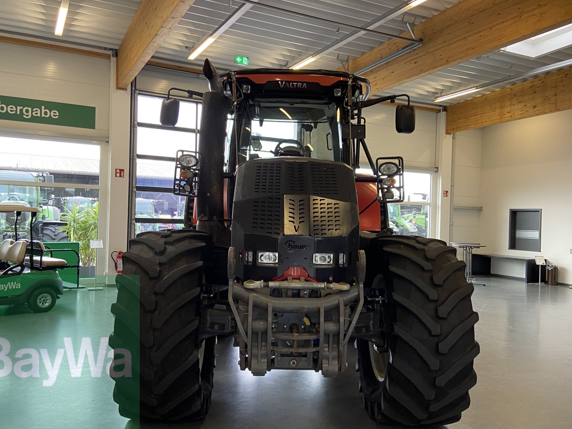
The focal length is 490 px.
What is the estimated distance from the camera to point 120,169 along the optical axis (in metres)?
10.5

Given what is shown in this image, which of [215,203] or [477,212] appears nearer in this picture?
[215,203]

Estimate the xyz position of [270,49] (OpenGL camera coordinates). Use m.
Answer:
(-0.34, 3.58, -10.61)

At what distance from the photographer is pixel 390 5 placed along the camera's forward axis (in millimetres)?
8323

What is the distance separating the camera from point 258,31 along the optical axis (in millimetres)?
9630

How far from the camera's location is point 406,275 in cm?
311

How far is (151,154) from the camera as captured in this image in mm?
11174

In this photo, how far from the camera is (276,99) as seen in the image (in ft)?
12.9

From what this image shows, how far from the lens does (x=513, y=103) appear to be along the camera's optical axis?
12637mm

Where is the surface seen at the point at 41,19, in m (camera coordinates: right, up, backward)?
(-4.54, 3.61, -9.08)

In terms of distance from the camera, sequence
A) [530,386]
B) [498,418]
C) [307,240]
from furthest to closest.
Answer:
[530,386] → [498,418] → [307,240]

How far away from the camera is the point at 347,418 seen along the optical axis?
3514 mm

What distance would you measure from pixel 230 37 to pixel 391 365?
8.46 meters

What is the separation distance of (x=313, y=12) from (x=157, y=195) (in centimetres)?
538

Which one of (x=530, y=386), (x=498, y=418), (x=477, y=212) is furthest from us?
(x=477, y=212)

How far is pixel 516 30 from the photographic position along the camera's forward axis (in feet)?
24.7

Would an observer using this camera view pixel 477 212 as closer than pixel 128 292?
No

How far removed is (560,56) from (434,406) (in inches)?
393

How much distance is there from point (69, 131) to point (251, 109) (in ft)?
24.8

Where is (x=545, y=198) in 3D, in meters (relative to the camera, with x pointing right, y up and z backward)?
(7.43, 0.44, -13.89)

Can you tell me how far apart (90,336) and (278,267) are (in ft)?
12.7

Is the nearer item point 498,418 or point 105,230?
point 498,418

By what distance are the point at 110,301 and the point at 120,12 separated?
5.10m
